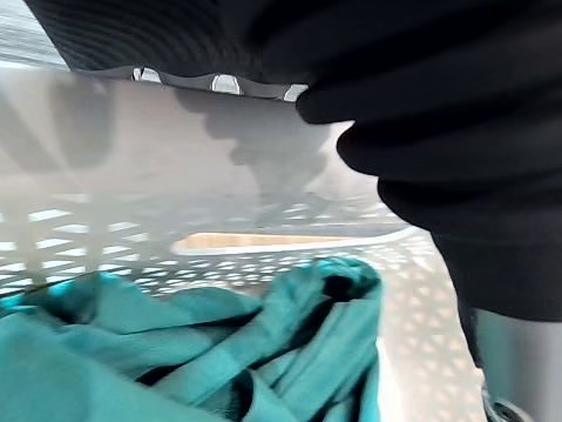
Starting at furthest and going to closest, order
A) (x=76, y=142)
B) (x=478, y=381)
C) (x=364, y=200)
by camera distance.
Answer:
(x=478, y=381) > (x=364, y=200) > (x=76, y=142)

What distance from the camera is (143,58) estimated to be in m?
0.071

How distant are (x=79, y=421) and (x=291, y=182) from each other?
0.075 metres

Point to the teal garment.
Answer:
(123, 393)

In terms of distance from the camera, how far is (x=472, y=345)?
0.094 metres

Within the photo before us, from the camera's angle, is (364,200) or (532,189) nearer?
(532,189)

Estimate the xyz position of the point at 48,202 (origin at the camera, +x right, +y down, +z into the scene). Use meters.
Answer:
(-0.042, -0.001, 0.063)

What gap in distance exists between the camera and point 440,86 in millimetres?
43

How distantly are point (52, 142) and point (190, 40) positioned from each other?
0.116 feet

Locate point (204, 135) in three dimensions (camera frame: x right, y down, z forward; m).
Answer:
(-0.015, -0.014, 0.068)

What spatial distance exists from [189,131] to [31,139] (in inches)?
1.19

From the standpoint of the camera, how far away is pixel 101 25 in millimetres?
62

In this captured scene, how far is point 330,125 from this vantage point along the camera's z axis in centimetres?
6.5

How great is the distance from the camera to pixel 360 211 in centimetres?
11.6

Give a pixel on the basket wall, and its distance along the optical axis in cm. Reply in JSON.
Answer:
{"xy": [65, 192], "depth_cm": 6.1}

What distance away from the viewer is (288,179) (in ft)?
0.253

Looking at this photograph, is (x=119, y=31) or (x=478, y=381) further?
(x=478, y=381)

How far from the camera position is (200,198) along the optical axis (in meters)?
0.076
